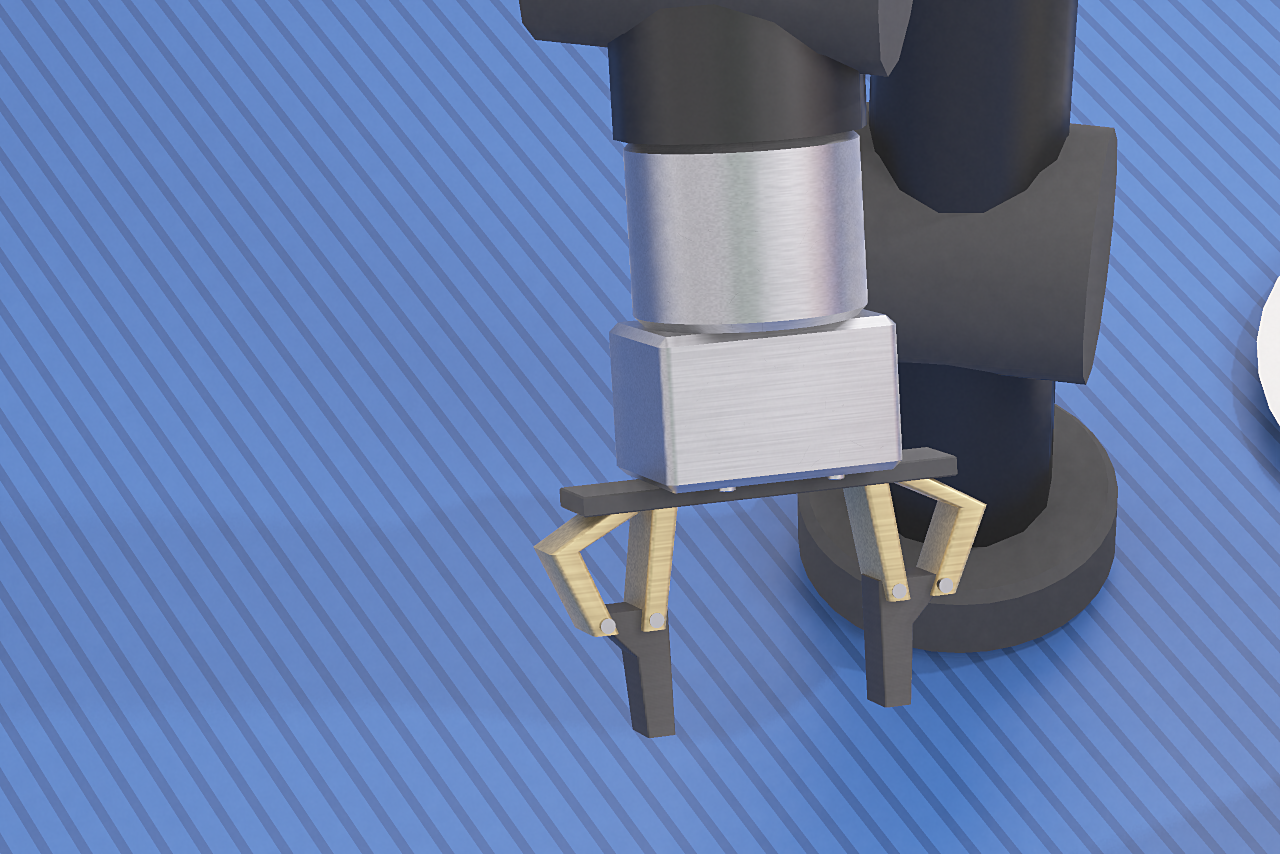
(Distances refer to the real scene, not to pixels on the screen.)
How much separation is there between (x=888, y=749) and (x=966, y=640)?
57mm

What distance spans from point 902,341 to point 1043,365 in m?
0.053

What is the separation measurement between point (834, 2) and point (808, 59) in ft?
0.080

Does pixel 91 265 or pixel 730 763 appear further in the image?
pixel 91 265

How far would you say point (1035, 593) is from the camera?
71.76 inches

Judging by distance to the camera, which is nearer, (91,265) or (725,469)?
(725,469)

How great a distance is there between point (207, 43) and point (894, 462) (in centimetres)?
82.3

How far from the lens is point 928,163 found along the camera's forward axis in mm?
1719

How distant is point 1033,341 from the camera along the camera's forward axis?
173.5cm

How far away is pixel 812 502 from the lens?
185.5cm

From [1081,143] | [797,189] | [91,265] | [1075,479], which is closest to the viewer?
[797,189]

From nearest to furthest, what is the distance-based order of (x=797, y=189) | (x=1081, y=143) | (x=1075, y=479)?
1. (x=797, y=189)
2. (x=1081, y=143)
3. (x=1075, y=479)

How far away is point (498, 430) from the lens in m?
1.941

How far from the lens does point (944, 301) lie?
1732 millimetres

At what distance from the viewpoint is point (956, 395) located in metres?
1.777

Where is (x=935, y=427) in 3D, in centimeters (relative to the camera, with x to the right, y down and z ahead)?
(11.3, 0.0, 179.1)

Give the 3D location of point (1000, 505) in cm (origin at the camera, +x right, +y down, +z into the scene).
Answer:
(14.0, 3.0, 182.3)

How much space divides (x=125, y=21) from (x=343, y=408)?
282mm

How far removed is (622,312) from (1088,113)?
0.239m

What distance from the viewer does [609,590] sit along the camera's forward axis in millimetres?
1873

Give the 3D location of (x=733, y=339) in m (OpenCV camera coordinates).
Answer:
(0.027, -0.025, 1.353)

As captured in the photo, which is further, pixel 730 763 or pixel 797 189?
pixel 730 763

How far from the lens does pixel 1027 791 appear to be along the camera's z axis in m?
1.789
